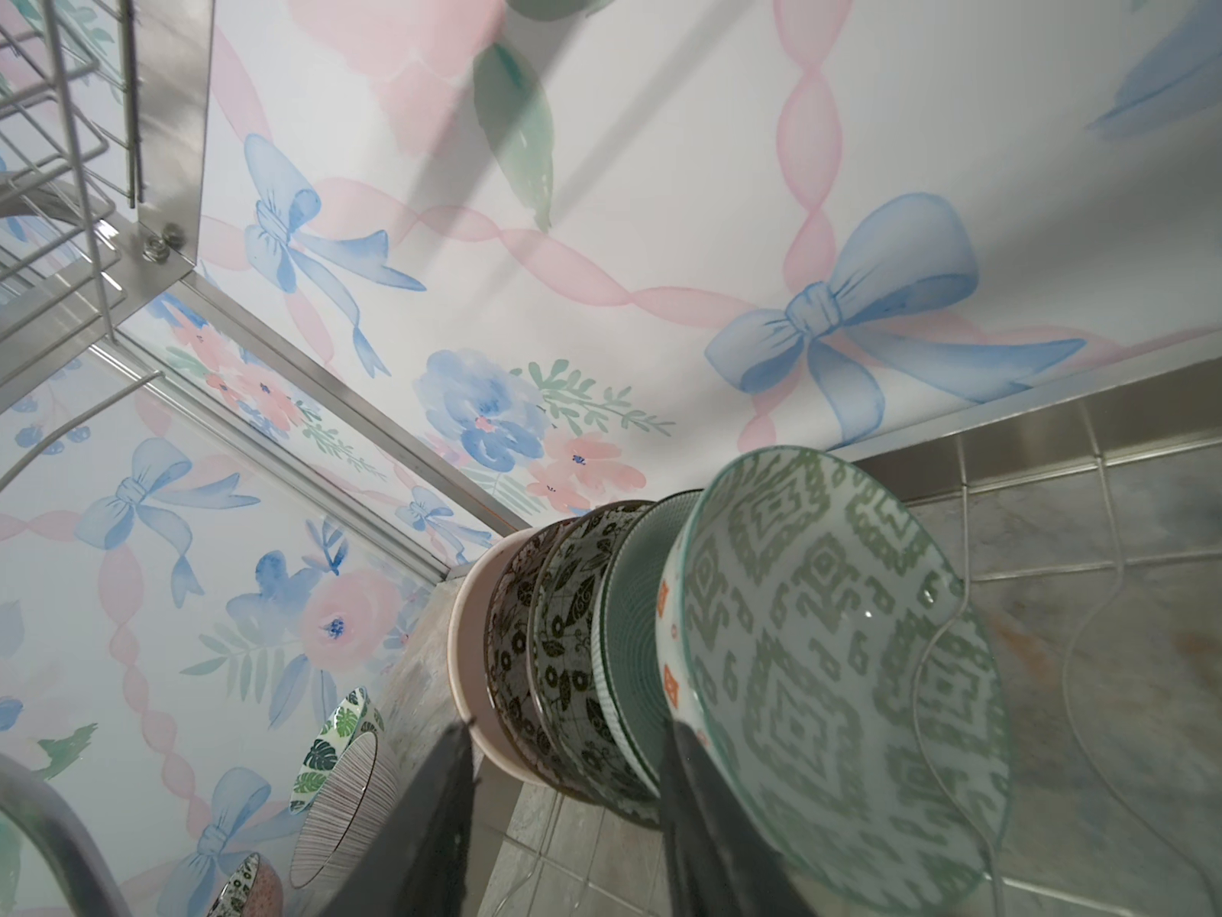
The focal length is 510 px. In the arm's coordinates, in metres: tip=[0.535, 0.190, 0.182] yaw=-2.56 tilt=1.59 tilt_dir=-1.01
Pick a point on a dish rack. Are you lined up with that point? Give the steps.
Dish rack: pixel (1137, 504)
Spot straight below the gripper: below the image
Gap right in the image ≈ 0.144 m
Gap up in the image ≈ 0.098 m
Image right, in the arm's axes = (cos(yaw), sin(yaw)) = (cos(-2.56), sin(-2.56)) = (-0.836, -0.549)
Image up, in the arm's axes = (-sin(yaw), cos(yaw)) = (0.549, -0.836)
Move = gap right * image right + gap up * image up = 0.144 * (-0.836, -0.549) + 0.098 * (0.549, -0.836) = (-0.067, -0.161) m
Target = tip + move = (0.535, 0.190) + (-0.067, -0.161) = (0.468, 0.029) m
Length of the move = sqrt((-0.067)^2 + (-0.161)^2) = 0.174 m
Lined up (within 0.02 m)? 0.174 >= 0.02, so no
